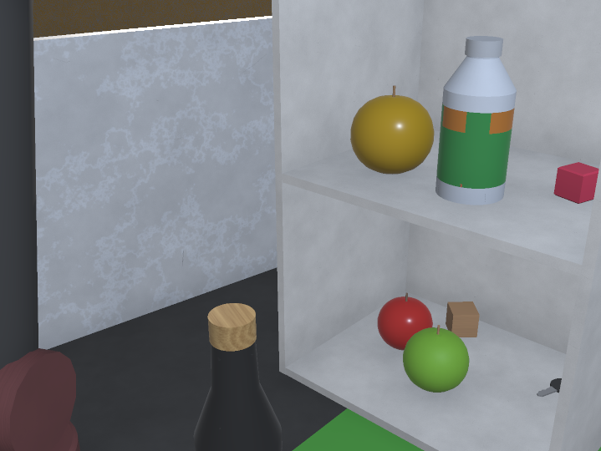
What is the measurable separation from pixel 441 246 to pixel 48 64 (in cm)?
49.7

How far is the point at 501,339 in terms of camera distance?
31.78 inches

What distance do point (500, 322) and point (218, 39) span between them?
19.02 inches

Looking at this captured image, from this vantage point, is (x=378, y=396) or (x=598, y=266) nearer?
(x=598, y=266)

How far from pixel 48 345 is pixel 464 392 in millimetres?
483

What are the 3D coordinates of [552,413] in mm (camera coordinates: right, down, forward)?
(252, 188, 683)

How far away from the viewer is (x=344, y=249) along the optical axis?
30.82 inches

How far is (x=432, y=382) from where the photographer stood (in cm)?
68.9

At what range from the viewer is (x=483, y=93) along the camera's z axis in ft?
1.818

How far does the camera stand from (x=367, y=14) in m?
0.700

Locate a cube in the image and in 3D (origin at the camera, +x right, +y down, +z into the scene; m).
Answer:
[576, 182], at (0.237, -0.037, 0.588)

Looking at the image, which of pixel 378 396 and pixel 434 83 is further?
pixel 434 83

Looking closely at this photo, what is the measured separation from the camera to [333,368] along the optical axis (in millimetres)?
756

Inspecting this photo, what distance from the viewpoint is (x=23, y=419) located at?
547 mm

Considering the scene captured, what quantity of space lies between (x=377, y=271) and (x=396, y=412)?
0.207 meters

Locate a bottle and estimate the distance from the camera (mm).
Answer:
(476,126), 564 mm

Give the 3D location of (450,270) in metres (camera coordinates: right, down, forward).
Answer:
(0.187, 0.056, 0.854)

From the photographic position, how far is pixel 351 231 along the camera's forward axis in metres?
0.783
